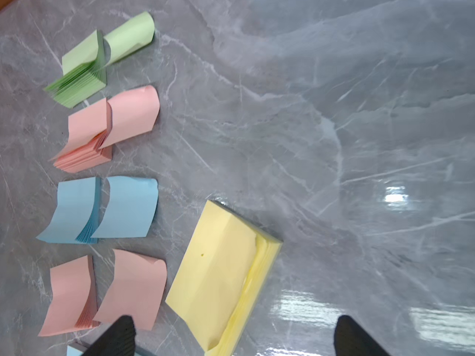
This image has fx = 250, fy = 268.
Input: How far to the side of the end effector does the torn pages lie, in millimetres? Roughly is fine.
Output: 112 mm to the left
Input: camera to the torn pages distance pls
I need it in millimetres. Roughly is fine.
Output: ~263 mm
